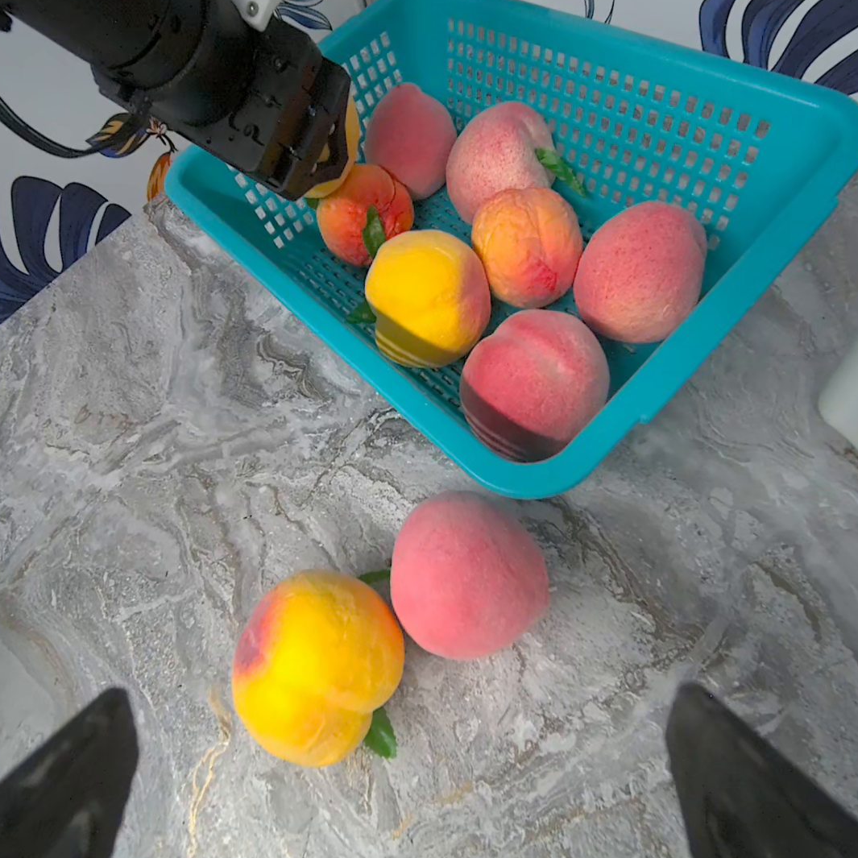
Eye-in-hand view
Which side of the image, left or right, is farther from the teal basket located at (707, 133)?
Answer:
Left
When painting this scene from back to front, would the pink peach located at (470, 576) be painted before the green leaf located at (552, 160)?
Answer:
No
